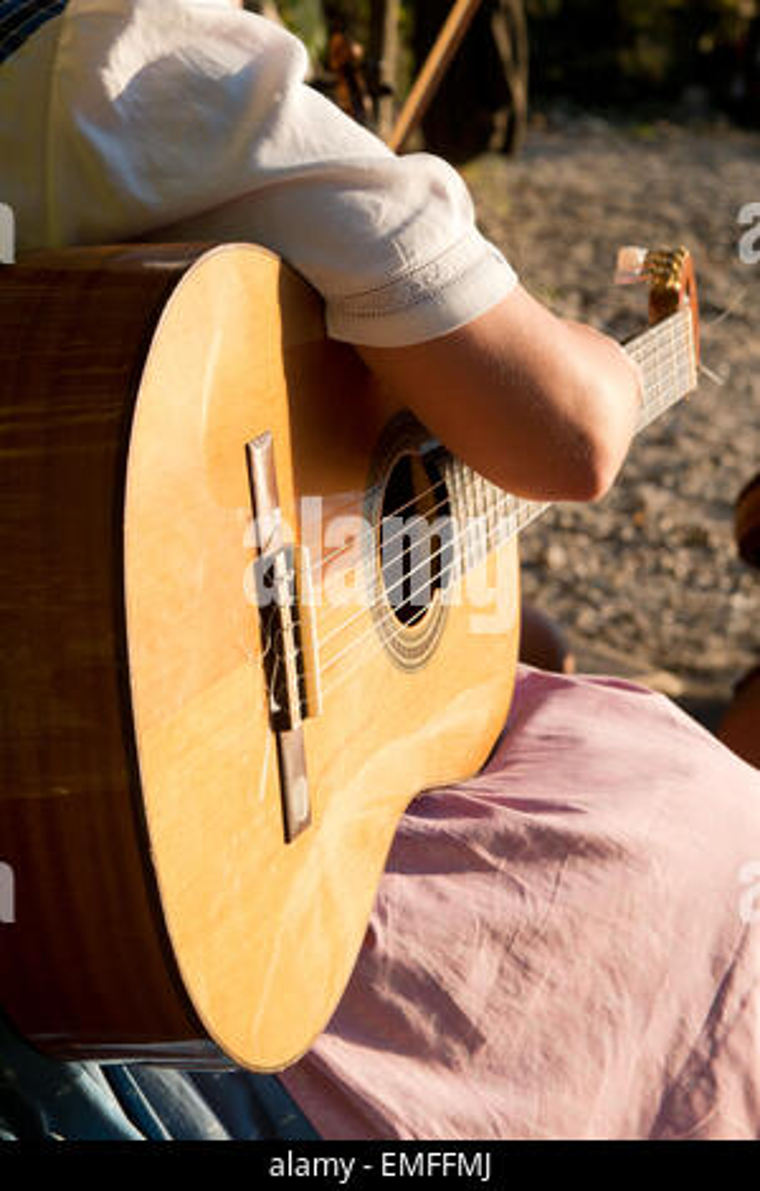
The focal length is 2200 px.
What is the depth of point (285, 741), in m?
0.98
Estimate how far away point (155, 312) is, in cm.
91.8
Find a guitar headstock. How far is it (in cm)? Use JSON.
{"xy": [665, 282], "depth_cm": 133.1}
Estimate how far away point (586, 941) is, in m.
1.04
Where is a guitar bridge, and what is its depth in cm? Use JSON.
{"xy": [282, 637], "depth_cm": 97.8}
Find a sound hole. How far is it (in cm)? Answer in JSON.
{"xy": [414, 535], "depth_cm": 113.2}
